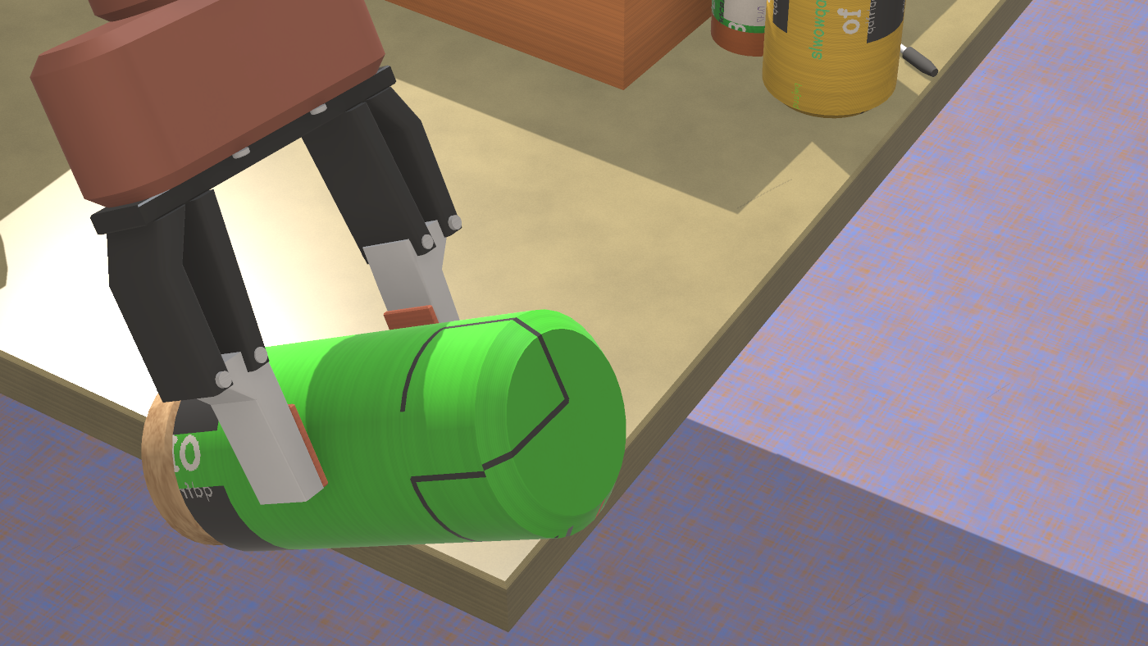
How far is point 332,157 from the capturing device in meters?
0.614

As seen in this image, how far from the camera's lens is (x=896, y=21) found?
1.038m

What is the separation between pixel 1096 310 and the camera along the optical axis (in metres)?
2.068

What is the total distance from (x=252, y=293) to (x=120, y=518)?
3.127 feet

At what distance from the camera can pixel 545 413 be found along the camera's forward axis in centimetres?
55.6

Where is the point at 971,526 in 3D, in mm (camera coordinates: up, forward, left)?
(-184, 1840, -359)

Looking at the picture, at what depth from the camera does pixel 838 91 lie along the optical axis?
1.047 meters

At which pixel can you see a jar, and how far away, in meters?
(412, 440), 0.557 meters

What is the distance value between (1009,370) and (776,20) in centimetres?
103.0

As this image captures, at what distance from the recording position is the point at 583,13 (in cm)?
107.3

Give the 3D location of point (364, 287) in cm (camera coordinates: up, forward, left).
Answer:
(1.7, 96.3, 9.9)

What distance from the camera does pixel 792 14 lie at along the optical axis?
1.029m

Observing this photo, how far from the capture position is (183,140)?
1.776ft

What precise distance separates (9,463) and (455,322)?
56.24 inches

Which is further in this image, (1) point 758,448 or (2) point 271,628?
(1) point 758,448

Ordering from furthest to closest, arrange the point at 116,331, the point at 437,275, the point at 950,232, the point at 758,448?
the point at 950,232
the point at 758,448
the point at 116,331
the point at 437,275

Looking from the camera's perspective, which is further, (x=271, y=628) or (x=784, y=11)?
(x=271, y=628)

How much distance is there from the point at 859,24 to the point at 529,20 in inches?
7.28
